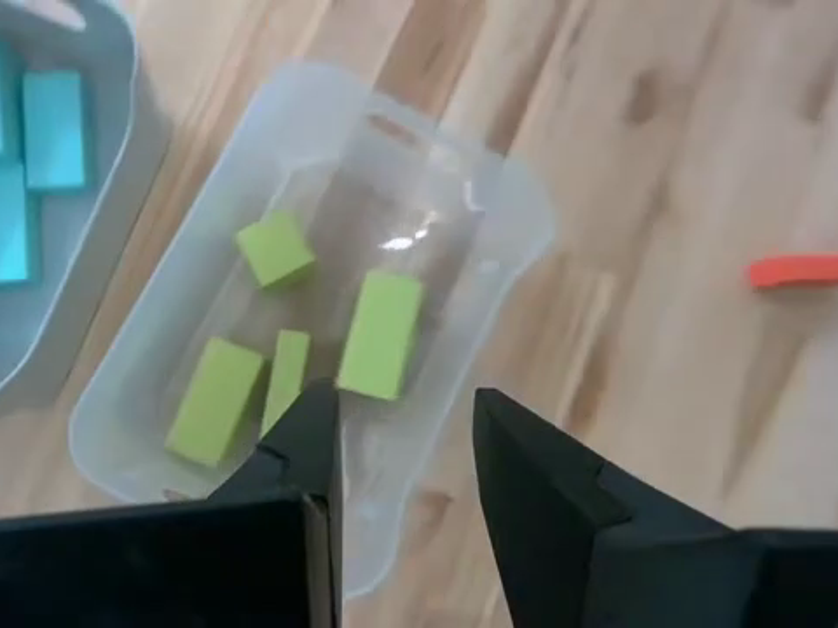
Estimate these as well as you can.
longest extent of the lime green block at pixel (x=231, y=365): 6.1cm
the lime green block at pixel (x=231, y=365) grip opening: 3.0cm
